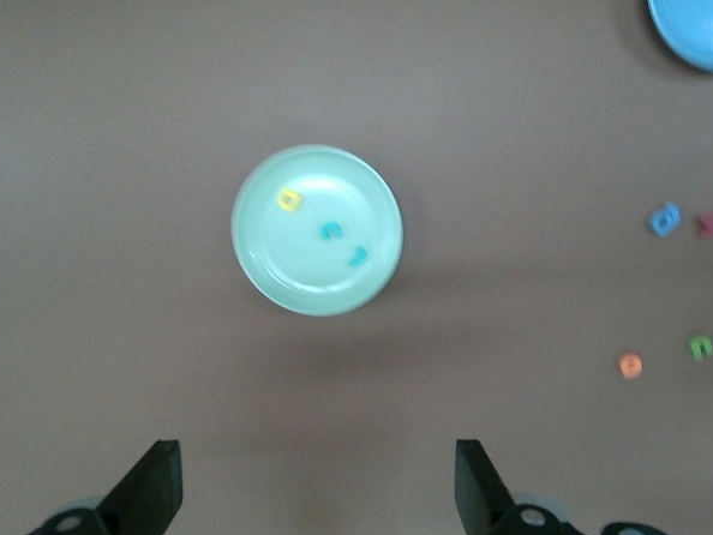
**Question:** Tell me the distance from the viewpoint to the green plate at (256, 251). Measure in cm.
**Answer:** Maybe 55.8 centimetres.

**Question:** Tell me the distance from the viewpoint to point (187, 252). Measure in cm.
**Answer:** Maybe 57.6 centimetres.

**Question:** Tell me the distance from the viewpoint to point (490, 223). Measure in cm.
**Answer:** Maybe 56.3 centimetres.

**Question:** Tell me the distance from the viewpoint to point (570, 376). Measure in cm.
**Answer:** Maybe 59.5 centimetres.

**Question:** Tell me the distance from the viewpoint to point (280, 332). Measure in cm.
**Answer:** Maybe 59.2 centimetres.

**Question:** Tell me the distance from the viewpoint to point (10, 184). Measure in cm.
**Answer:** Maybe 56.5 centimetres.

